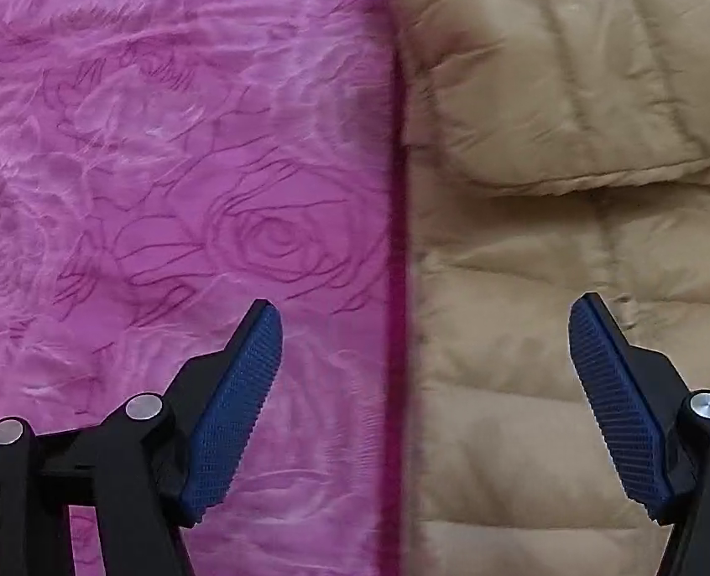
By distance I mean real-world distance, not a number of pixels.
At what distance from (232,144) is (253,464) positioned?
0.485 feet

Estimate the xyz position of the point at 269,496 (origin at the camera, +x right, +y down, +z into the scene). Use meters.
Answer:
(-0.032, 0.077, 0.175)

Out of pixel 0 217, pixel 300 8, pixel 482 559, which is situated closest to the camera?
pixel 482 559

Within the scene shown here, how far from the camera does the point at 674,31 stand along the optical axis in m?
0.161

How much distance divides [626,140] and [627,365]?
0.118 m

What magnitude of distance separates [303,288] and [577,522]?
137 millimetres

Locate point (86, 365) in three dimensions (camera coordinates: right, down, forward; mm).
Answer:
(-114, 37, 195)

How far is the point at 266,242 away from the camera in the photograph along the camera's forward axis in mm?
216

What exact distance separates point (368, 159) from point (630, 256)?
0.126 m

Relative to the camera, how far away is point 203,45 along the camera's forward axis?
26.3 cm

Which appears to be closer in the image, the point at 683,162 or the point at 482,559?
the point at 482,559

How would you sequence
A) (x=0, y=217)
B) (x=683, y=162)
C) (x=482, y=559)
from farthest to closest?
(x=0, y=217)
(x=683, y=162)
(x=482, y=559)

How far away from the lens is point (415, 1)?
169mm

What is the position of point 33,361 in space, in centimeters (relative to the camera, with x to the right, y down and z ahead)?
(-14.3, 4.0, 19.4)

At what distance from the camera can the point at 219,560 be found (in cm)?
16.5

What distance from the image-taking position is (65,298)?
0.207m

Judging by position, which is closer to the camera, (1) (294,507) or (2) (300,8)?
(1) (294,507)

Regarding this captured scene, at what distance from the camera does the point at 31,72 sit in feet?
0.859

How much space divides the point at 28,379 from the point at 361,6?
27.1 centimetres

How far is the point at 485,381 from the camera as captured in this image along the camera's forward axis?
172 millimetres

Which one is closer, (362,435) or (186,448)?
(186,448)

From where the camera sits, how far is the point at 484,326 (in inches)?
7.12

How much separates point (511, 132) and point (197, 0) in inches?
9.11
